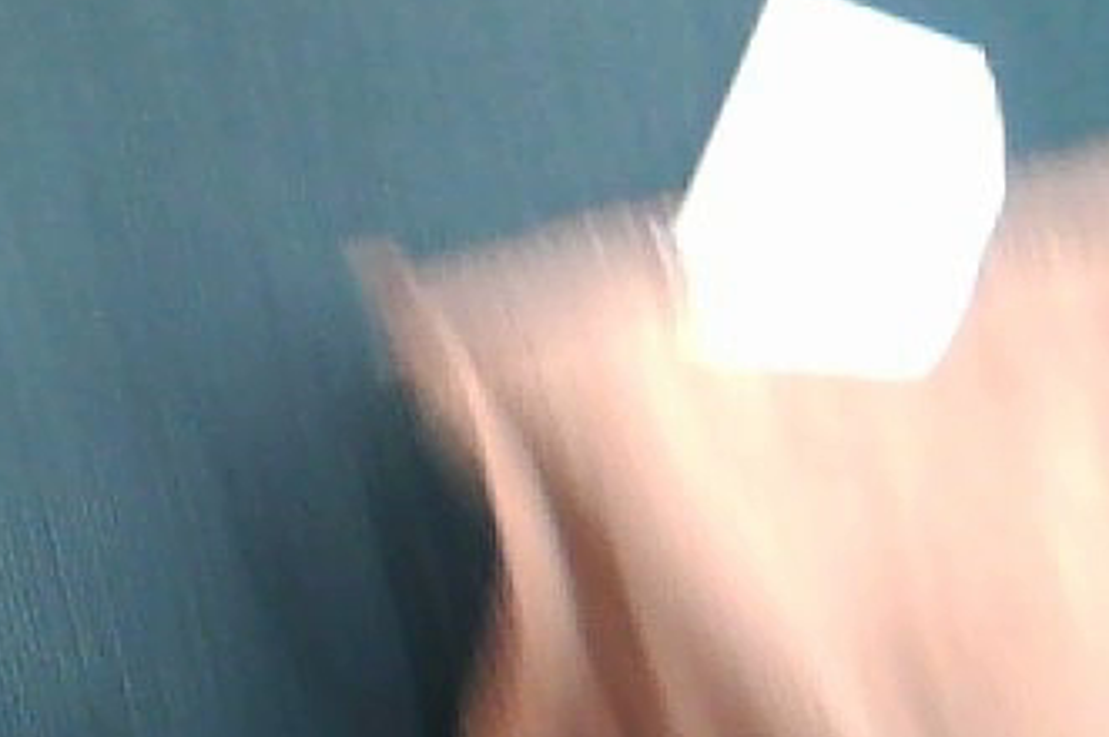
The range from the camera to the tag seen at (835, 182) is 22.0 cm.
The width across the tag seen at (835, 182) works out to 3.9 cm.
